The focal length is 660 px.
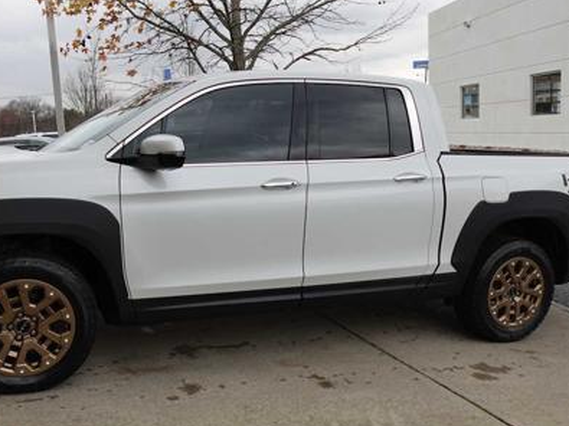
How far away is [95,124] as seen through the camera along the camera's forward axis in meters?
4.37

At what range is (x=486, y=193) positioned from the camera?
4720 millimetres

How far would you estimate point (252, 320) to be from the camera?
5.26m

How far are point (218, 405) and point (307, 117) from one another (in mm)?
1884

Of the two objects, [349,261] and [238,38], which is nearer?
[349,261]

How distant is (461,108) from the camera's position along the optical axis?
2544 centimetres

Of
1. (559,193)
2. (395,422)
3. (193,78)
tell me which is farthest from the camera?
(559,193)

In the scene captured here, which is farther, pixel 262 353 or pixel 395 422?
pixel 262 353

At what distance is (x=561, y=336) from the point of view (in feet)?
17.2

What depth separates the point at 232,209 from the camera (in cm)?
394

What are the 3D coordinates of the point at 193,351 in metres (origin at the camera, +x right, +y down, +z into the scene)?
(-0.62, 0.95, 4.52)

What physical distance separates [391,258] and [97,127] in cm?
212

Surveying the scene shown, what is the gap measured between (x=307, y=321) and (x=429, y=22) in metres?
23.4

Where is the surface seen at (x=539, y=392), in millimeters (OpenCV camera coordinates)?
(1529, 1081, 4125)

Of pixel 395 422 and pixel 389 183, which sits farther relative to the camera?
pixel 389 183

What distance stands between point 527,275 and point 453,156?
1093mm

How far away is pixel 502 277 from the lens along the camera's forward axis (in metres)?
4.90

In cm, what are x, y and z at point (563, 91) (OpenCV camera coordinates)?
(797, -349, 1970)

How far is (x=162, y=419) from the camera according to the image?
347 centimetres

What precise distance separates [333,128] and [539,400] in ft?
6.74

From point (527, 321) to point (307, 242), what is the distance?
196 cm

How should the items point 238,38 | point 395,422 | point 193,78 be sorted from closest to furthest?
point 395,422 → point 193,78 → point 238,38

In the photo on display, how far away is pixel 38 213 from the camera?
353cm
